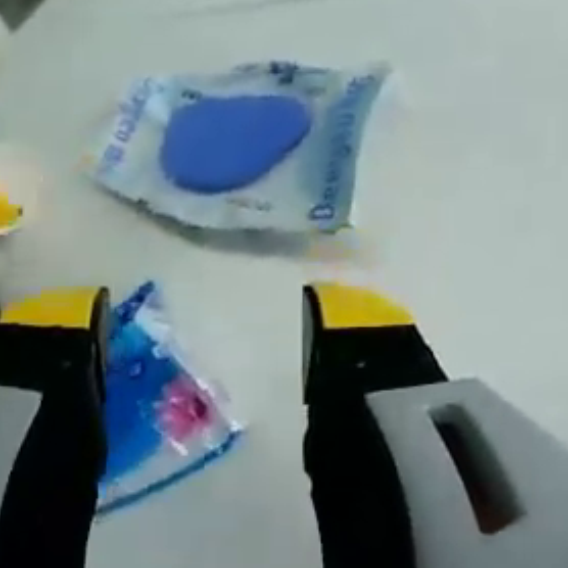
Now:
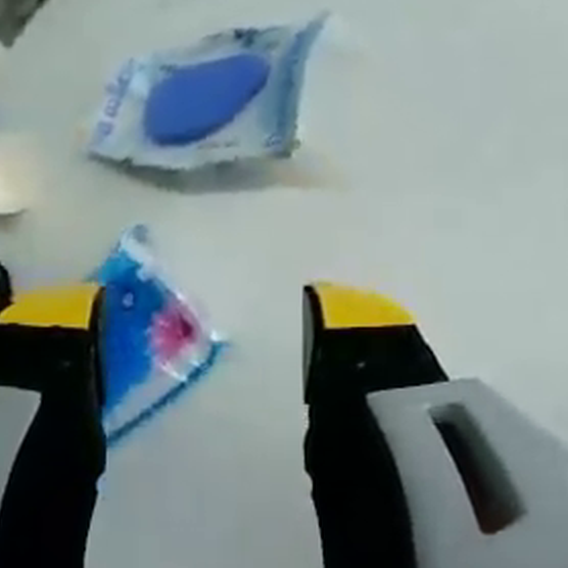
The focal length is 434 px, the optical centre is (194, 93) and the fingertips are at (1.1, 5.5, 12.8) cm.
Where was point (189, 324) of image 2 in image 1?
[204, 404]
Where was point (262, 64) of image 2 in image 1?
[304, 111]
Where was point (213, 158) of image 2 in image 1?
[243, 221]
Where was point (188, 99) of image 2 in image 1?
[215, 137]
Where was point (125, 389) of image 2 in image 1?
[130, 460]
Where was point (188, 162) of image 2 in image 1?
[214, 219]
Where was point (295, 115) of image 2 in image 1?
[350, 190]
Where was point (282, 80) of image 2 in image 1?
[332, 139]
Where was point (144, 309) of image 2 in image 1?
[153, 381]
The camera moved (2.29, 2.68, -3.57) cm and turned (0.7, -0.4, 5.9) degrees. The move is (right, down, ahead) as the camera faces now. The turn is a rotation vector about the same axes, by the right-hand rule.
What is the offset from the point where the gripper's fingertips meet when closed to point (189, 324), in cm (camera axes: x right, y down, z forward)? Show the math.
In image 1: (204, 404)
Lens distortion: too large to triangulate
Estimated depth ≈ 19.3 cm
Right of the camera ≈ -0.2 cm
Down from the camera ≈ 11.4 cm
From the fingertips = (right, down, depth) - fingertips = (-0.2, 11.4, 19.3) - (1.1, 5.5, 12.8) = (-1.3, 5.9, 6.5) cm
Is that point where the fingertips would close? no
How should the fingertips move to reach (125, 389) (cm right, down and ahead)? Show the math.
In image 1: (130, 460)
Lens distortion: too large to triangulate
Estimated depth ≈ 18.3 cm
Right of the camera ≈ -3.5 cm
Down from the camera ≈ 15.2 cm
From the fingertips = (right, down, depth) - fingertips = (-3.5, 15.2, 18.3) - (1.1, 5.5, 12.8) = (-4.6, 9.7, 5.5) cm
Is that point where the fingertips would close? no
